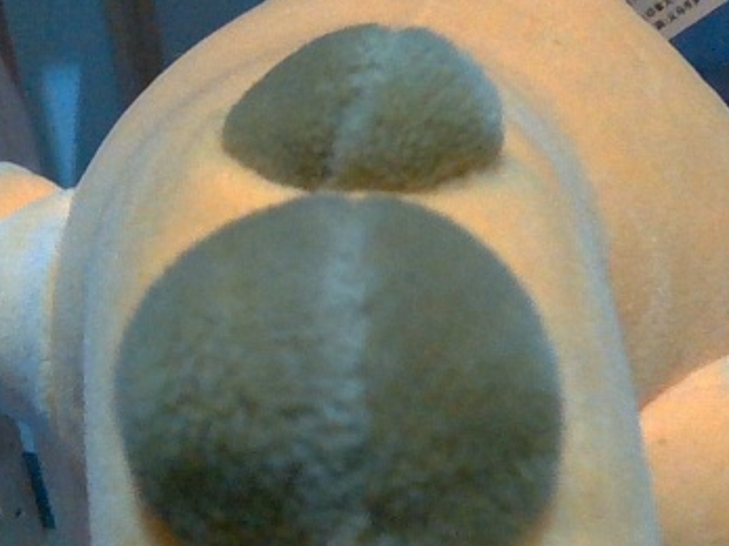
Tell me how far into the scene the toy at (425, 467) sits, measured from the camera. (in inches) 2.1
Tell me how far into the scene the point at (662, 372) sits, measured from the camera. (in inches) 4.5
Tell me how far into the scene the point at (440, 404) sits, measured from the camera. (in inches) 2.1
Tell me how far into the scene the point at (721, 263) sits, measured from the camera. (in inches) 4.9
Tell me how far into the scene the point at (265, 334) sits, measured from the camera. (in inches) 2.1
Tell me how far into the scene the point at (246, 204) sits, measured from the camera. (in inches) 2.5
